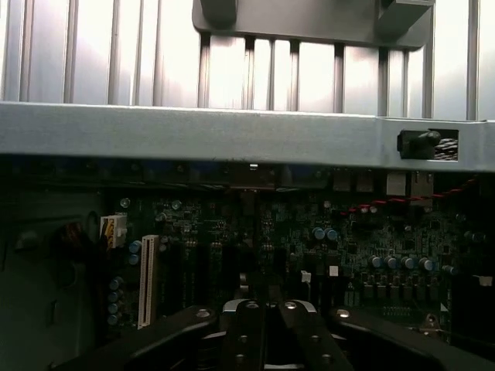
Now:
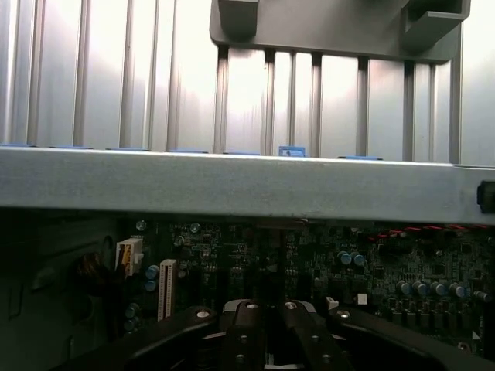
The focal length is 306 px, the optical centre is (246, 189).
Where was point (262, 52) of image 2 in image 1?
[242, 39]
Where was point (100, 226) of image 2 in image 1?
[85, 201]
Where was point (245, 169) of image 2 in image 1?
[190, 120]
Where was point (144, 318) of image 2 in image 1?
[128, 290]
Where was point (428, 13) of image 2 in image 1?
[396, 0]
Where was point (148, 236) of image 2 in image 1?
[132, 214]
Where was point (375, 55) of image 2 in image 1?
[350, 41]
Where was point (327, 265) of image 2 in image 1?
[302, 240]
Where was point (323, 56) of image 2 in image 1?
[301, 43]
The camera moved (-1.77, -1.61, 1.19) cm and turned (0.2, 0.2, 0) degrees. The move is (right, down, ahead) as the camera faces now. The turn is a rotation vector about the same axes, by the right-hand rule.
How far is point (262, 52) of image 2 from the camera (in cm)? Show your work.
Same point in image 1: (242, 39)
Lens distortion: small
With the camera's turn undone = (242, 39) rotated by (-0.2, -0.2, 0) degrees = (241, 40)
Parallax in x = 241 − 262 = -21 px
Pixels from centre = 241 − 246 = -5 px
Depth = (focal length × move right − pixels from centre × move ahead) / parallax = (306 × (-1.77) − (-5) × 1.19) / (-21) = (-541.62 − (-5.95)) / (-21) = -535.67 / (-21) = 25.5 cm
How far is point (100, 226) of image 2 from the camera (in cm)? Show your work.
Same point in image 1: (85, 201)
Lens distortion: small
With the camera's turn undone = (85, 201) rotated by (-0.2, -0.2, 0) degrees = (84, 202)
Parallax in y = 202 − 226 = -24 px
Pixels from centre = 202 − 189 = 13 px
Depth = (focal length × move down − pixels from centre × move ahead) / parallax = (306 × (-1.61) − 13 × 1.19) / (-24) = (-492.66 − 15.47) / (-24) = -508.13 / (-24) = 21.2 cm
